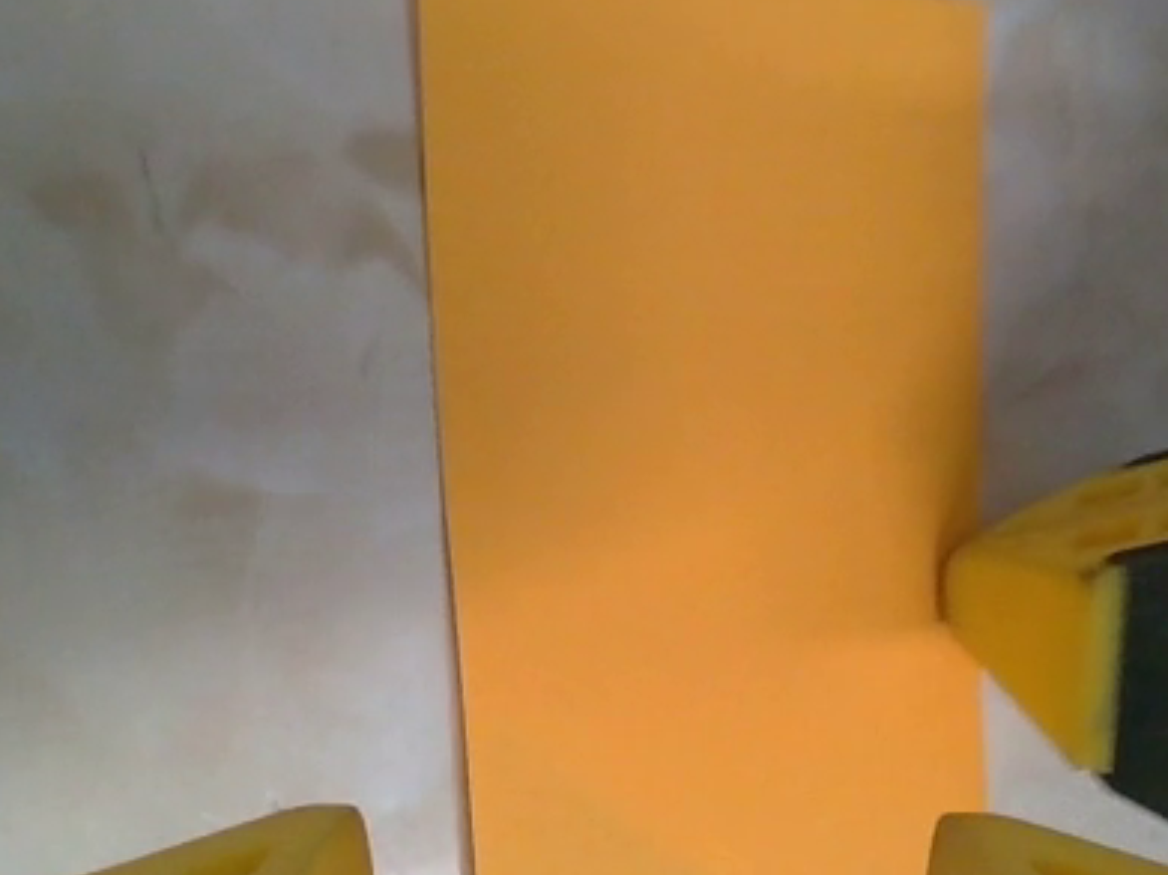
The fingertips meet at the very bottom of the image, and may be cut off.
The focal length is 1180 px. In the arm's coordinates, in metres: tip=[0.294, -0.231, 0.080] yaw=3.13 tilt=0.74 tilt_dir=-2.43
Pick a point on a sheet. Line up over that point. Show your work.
Sheet: pixel (706, 491)
Going straight down, the gripper lands at: (358, 716)
Gap right in the image ≈ 0.053 m
Gap up in the image ≈ 0.027 m
Image right, in the arm's axes = (cos(yaw), sin(yaw)) = (cos(3.13), sin(3.13)) = (-1.000, 0.012)
Image up, in the arm's axes = (-sin(yaw), cos(yaw)) = (-0.012, -1.000)
Move = gap right × image right + gap up × image up = 0.053 × (-1.000, 0.012) + 0.027 × (-0.012, -1.000) = (-0.053, -0.026) m
Goal = tip + move = (0.294, -0.231) + (-0.053, -0.026) = (0.241, -0.257) m
Length of the move = √((-0.053)² + (-0.026)²) = 0.059 m
Lined up already (within 0.02 m)? 0.059 ≥ 0.02, so no
